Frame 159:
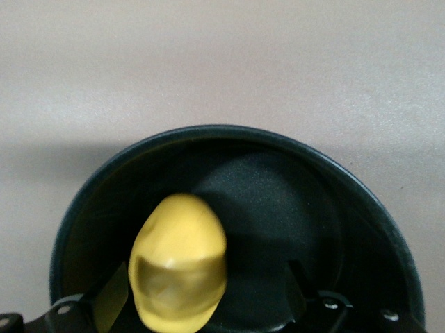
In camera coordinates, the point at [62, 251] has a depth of 128 mm.
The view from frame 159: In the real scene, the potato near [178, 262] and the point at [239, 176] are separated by 75 mm, point to point.
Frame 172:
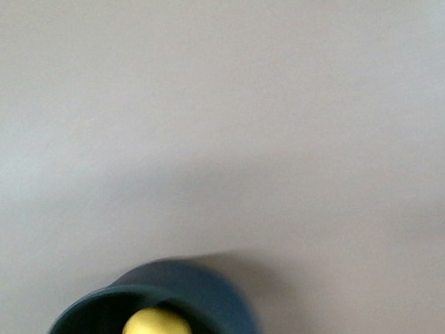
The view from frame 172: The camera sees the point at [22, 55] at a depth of 414 mm.
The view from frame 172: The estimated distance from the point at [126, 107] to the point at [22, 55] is 102 mm.
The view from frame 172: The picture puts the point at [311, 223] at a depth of 371 mm.
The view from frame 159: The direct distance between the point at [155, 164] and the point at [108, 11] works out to 125 mm.
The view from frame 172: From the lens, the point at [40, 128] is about 418 mm away.
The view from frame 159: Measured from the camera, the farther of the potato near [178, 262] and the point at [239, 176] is the point at [239, 176].
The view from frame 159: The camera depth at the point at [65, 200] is 223 mm.
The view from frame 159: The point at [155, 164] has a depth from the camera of 174 mm.
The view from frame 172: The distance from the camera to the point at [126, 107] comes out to 398 mm.
